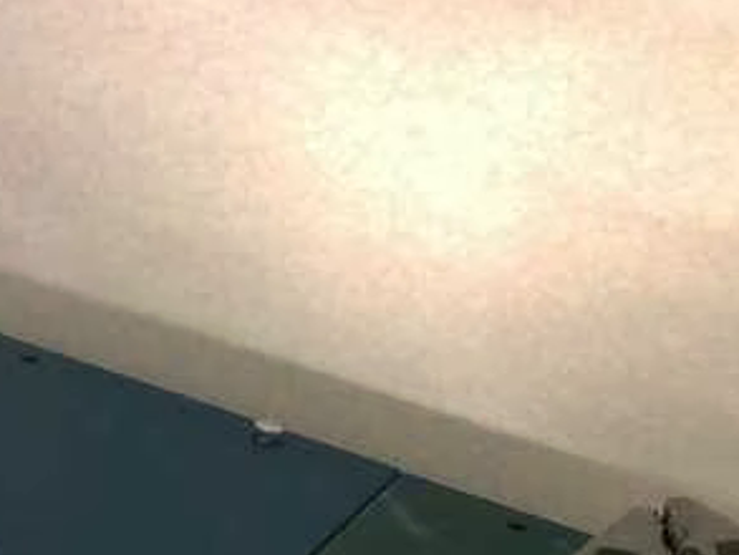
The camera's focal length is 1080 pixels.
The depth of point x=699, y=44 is 195mm.
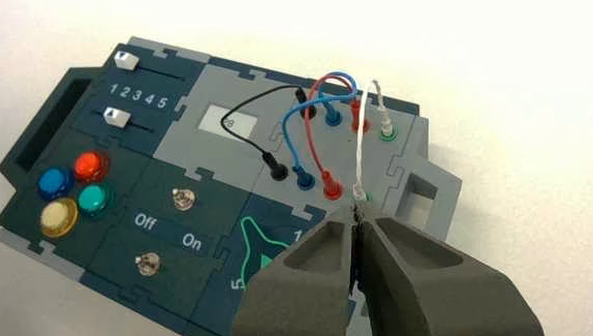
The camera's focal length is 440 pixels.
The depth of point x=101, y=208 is 370mm.
